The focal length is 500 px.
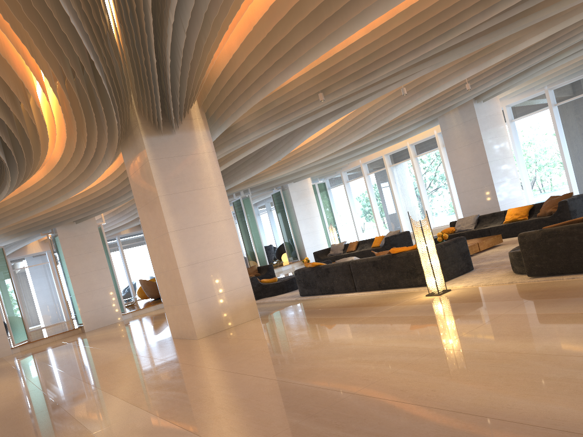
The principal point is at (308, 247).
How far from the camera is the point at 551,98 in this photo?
47.6 feet

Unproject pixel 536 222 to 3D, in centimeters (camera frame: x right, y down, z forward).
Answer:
(476, -53, 1056)

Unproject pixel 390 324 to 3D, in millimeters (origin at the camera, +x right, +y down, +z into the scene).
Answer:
(937, 888, 5820)

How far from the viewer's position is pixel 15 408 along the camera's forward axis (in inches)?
266

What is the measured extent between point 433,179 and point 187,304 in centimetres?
1265

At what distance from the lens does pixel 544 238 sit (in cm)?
596

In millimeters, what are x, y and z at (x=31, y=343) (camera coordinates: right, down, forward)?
(-8675, 2990, 15757)

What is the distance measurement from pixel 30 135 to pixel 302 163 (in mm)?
9158

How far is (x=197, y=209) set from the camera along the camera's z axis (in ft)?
28.9

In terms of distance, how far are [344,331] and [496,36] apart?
5378mm

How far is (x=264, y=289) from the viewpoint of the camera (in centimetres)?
1212

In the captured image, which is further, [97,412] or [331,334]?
[331,334]

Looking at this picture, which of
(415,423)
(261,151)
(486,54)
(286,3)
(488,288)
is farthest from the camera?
(261,151)

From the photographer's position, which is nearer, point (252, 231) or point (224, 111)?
point (224, 111)

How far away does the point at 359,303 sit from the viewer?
784cm

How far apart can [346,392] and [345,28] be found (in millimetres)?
4556

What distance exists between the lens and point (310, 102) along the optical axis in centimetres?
936

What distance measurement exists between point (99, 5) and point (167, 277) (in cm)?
493

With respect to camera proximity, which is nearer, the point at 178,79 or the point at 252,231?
the point at 178,79

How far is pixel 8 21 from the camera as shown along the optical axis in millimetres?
4812

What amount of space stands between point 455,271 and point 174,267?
4.62 meters

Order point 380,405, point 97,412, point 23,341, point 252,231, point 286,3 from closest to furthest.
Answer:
point 380,405, point 97,412, point 286,3, point 23,341, point 252,231

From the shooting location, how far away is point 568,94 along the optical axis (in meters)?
14.3
